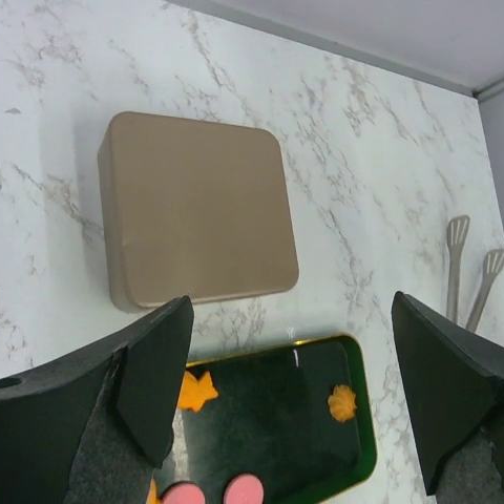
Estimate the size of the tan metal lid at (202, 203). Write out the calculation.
Actual size ≈ 18.7 cm
Edge pixels: (102, 213), (286, 195)
Apparent size = sqrt((286 - 102)^2 + (213 - 195)^2) = 185 px
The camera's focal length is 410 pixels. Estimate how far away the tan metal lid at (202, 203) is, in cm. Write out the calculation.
Depth = focal length * actual size / apparent size = 410 * 18.7 / 185 = 41.4 cm
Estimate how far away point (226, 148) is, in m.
0.425
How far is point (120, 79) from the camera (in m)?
0.449
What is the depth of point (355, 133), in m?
0.637
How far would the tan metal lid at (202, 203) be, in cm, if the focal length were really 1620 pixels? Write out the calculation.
Depth = focal length * actual size / apparent size = 1620 * 18.7 / 185 = 163.8 cm
